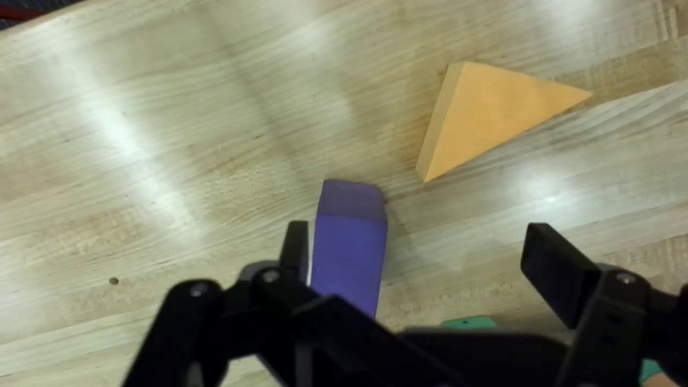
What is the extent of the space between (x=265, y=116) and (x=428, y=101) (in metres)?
0.109

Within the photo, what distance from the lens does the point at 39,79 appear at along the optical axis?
0.265m

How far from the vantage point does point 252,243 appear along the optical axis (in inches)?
11.51

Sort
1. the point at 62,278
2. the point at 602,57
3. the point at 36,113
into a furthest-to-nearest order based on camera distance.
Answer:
the point at 62,278 → the point at 36,113 → the point at 602,57

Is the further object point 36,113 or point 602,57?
point 36,113

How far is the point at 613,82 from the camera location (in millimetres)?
254

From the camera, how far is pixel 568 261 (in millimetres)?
129

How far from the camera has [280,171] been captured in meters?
0.277

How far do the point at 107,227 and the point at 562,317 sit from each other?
0.973ft

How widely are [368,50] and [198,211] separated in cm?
16.4

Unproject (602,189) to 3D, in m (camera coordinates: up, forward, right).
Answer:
(0.003, 0.272, 0.178)

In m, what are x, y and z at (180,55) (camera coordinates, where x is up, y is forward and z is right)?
(0.090, 0.258, -0.107)

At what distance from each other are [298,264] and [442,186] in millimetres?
175

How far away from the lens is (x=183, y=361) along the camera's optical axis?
0.081 m

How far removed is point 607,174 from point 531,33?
0.110 metres

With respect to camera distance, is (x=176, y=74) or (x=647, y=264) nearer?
(x=176, y=74)

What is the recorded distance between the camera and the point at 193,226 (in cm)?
29.0

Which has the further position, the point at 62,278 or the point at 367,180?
the point at 62,278

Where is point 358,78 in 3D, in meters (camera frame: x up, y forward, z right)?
(0.076, 0.258, 0.009)

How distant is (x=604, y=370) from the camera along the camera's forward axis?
7.3cm

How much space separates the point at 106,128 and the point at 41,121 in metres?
0.045

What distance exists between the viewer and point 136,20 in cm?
25.3

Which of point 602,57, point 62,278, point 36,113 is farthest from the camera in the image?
point 62,278
